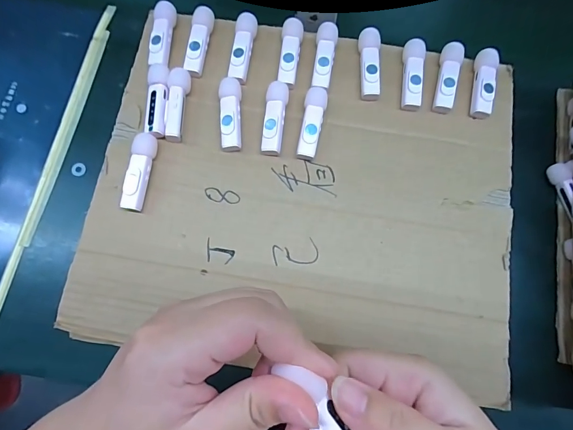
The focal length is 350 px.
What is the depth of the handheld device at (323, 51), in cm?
31.5
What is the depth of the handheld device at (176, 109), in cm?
30.6
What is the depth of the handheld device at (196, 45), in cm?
31.7
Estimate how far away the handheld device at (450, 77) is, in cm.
31.6
